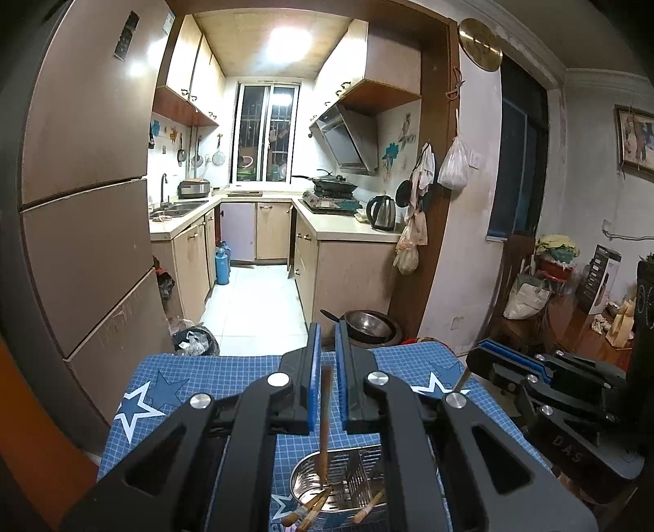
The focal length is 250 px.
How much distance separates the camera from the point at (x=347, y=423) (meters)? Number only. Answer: 0.06
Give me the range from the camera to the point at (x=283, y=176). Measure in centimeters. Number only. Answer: 303
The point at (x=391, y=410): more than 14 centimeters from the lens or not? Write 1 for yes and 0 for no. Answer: 0
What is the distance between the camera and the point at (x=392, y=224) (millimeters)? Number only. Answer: 1516
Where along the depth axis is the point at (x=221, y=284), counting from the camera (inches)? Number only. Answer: 91
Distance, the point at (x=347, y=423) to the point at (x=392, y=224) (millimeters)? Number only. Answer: 1541
